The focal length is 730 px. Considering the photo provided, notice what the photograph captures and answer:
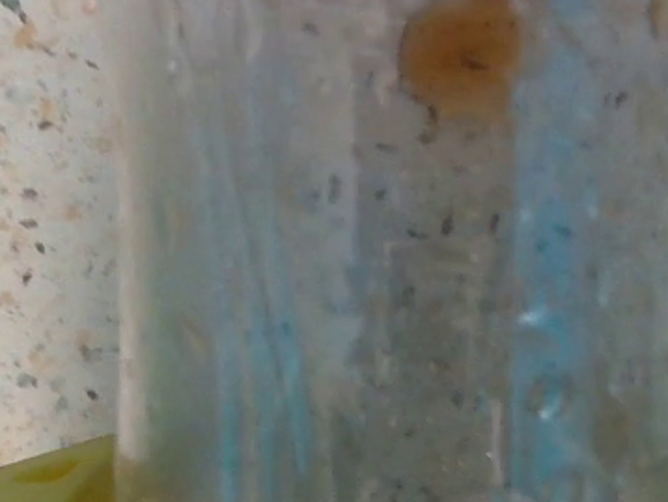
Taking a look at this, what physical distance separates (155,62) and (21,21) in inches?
0.93

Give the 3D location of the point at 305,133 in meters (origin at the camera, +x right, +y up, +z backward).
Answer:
(-0.004, 0.017, -0.103)

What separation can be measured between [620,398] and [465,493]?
24 mm

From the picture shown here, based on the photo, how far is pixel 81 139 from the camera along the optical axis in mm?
112

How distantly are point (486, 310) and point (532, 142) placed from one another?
0.079 feet

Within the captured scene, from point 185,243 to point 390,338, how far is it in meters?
0.032

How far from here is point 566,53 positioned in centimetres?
9.7

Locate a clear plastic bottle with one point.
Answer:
(426, 213)

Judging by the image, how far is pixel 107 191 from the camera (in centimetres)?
11.1

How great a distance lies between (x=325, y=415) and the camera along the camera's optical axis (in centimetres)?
10.3

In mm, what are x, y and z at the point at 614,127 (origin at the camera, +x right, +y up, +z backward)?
(39, 17, -96)

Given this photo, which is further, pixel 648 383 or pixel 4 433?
pixel 4 433

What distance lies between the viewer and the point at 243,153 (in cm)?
10.4

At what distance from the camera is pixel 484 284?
10.0cm

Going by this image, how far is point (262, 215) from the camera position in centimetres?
10.4

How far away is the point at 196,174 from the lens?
106mm
